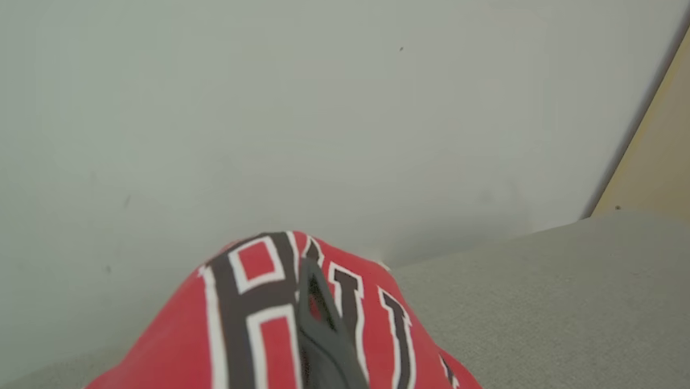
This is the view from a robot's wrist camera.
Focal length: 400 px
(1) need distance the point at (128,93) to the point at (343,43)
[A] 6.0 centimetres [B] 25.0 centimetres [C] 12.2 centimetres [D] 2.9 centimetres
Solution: [B]
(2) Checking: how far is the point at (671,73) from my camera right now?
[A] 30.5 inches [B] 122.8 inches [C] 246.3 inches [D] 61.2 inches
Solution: [A]
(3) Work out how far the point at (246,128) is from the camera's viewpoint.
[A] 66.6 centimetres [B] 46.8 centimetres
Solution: [B]
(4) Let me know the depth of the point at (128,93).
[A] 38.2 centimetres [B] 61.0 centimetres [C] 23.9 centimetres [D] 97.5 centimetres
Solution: [A]
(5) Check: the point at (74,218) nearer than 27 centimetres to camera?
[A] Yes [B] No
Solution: [B]
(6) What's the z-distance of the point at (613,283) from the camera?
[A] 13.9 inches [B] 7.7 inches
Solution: [A]
